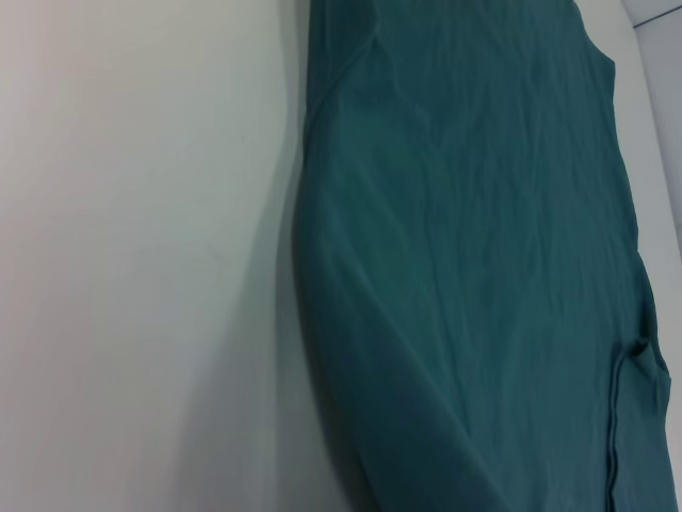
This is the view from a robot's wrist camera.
Q1. depth of the spot at pixel (209, 358)
Measure in inches. Round it.
A1. 7

Q2. Estimate how far from the lens the shirt at pixel (478, 245) is. Measure in inches. Round it.
A2. 14

Q3. Depth to the spot at pixel (261, 147), please. Measure in inches. Round it.
A3. 9

Q4. I want to know how far the spot at pixel (85, 484) is from the camera. Measure in inches. Round it.
A4. 6

